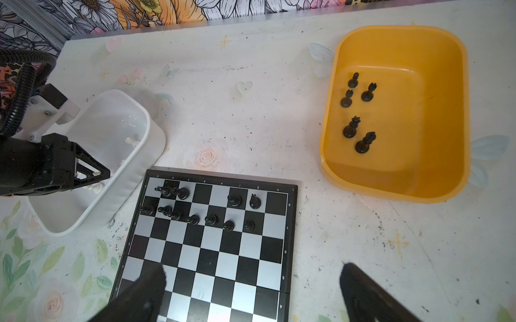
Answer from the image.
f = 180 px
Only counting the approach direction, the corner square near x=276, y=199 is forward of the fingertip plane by 17.2 centimetres.
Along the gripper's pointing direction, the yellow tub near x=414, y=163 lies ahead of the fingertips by 18.3 centimetres.
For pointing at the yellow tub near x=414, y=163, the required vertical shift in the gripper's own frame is down.
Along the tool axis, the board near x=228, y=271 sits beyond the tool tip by 11.6 centimetres.
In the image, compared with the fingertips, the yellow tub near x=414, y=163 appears higher.
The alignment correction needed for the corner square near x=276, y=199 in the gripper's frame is 4.0 centimetres to the right and 7.9 centimetres down.
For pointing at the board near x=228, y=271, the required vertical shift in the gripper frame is down.
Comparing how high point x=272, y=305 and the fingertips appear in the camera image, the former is lower.
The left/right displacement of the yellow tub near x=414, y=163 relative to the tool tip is 24.8 centimetres to the right.
